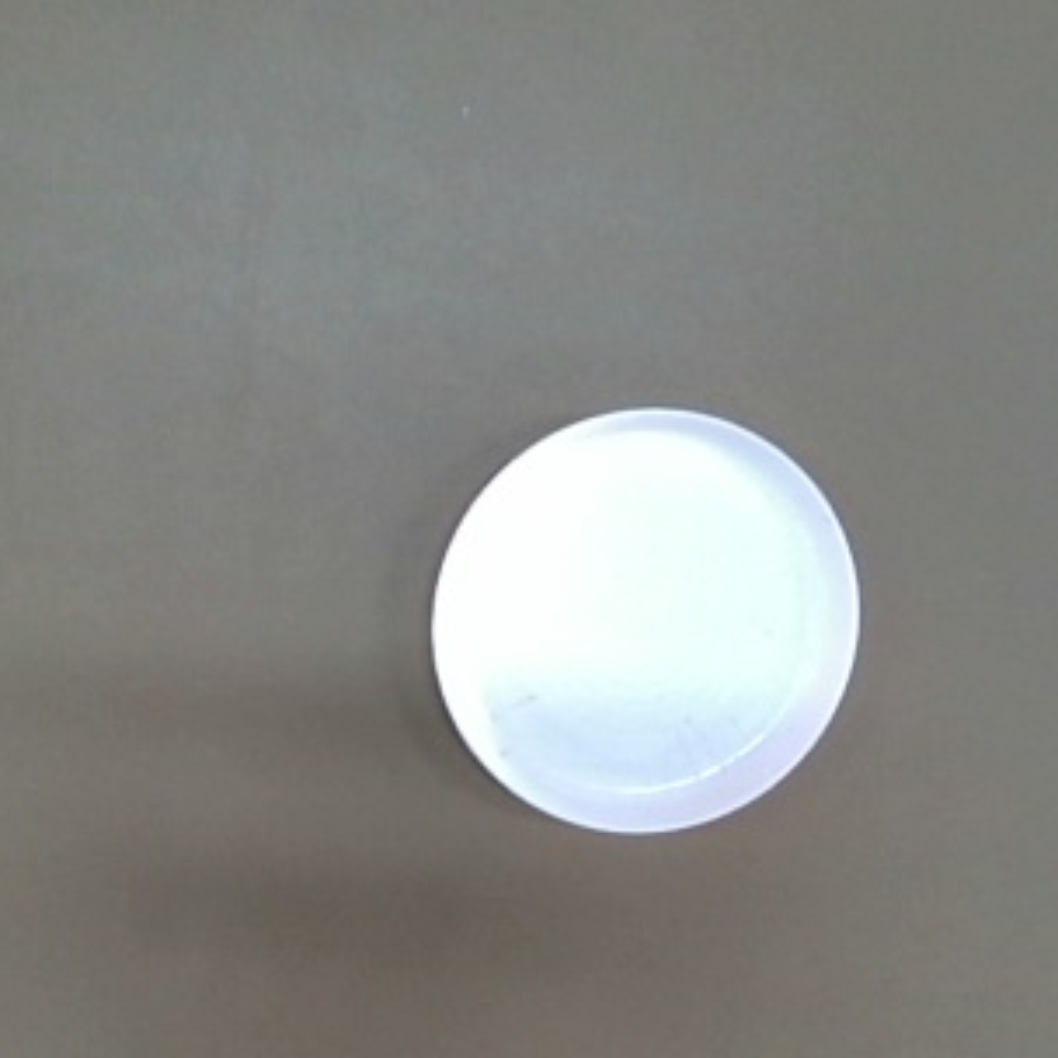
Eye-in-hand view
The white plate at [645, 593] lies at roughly 23.5 in from the camera.
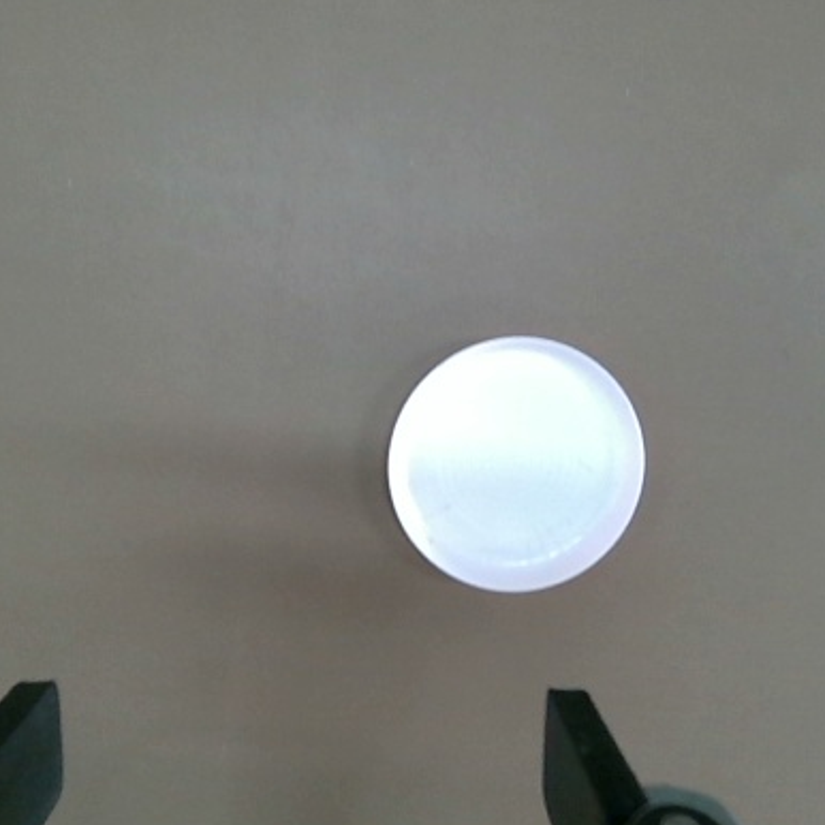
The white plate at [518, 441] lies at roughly 24.0 in from the camera.
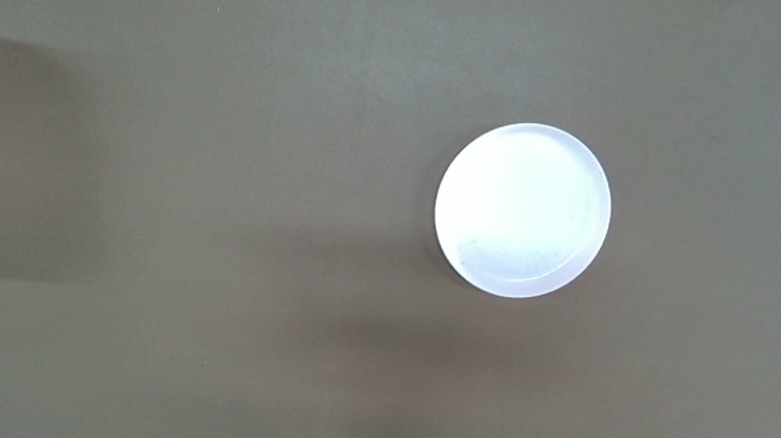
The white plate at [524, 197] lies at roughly 22.6 in from the camera.
